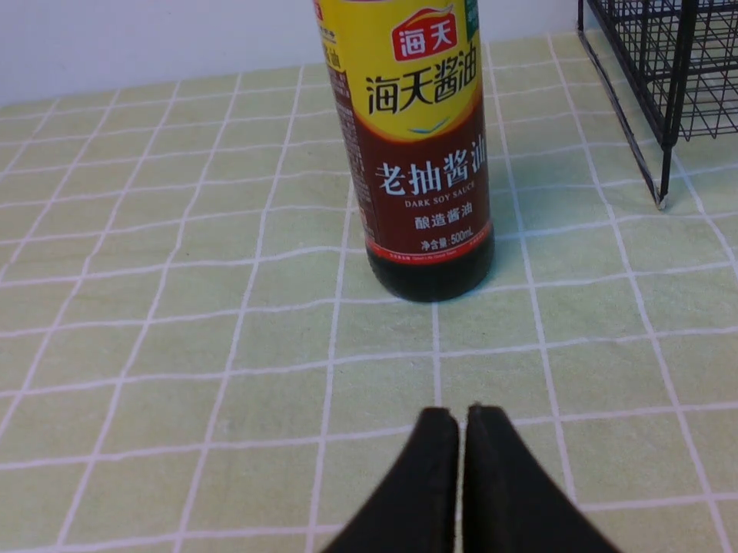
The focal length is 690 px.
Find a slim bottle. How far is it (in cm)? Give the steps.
Location: (420, 154)
Edge pixels: (346, 152), (486, 143)
Apparent size = √((486 - 346)² + (152 - 143)²) = 140 px
Real size ≈ 6.0 cm
Depth = focal length × real size / apparent size = 690 × 6.0 / 140 = 29.6 cm
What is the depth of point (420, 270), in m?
0.325
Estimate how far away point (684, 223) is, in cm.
36.9
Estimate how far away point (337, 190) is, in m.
0.424
